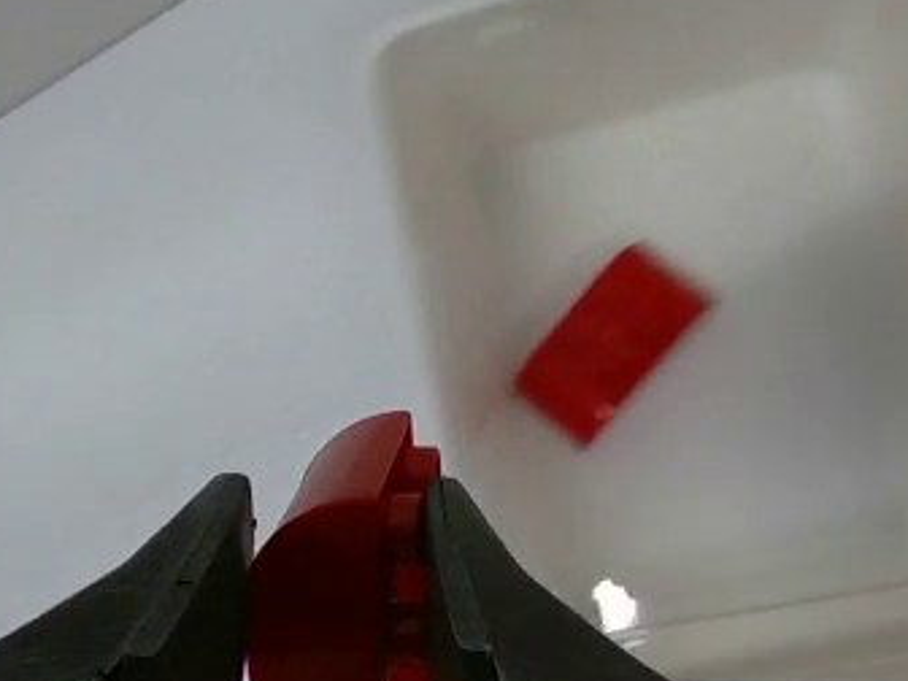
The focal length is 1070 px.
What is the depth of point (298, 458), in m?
0.374
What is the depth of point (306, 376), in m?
0.376
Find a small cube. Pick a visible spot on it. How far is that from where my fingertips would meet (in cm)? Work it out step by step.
Where the fingertips would meet: pixel (336, 504), depth ≈ 14.9 cm
Small cube: pixel (639, 306), depth ≈ 33.0 cm
Forward = object depth − fingertip depth = 33.0 − 14.9 = 18.1 cm
Right of the fingertips ≈ 8.7 cm
Down from the fingertips ≈ -3.8 cm
Straight-line distance = √(forward² + right² + down²) = √(18.1² + 8.7² + (-3.8)²) = 20.4 cm
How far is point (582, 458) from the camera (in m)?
0.344
